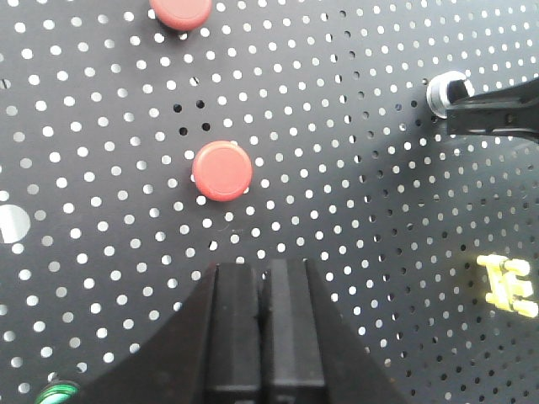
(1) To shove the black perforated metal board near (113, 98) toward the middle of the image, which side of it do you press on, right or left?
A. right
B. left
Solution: B
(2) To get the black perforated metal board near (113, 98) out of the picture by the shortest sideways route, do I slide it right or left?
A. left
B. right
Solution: A
